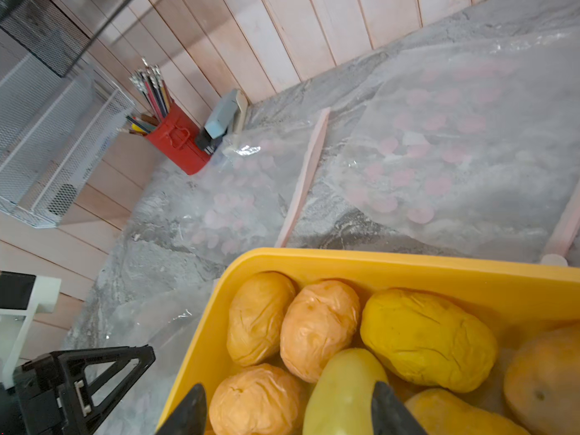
1. Ignoring left-right and up-down, how far ahead of the fingers along the gripper's axis is the bagged potato @ (321, 317)? A rough figure will do.
approximately 12 cm
2. Would a move to the left bring the gripper in line with the yellow rectangular plastic tray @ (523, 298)?
no
3. gripper to the bagged potato @ (321, 317): go left or go right?
right
4. Tell me how much farther the gripper must advance to line up with the yellow rectangular plastic tray. A rough figure will do.
approximately 8 cm
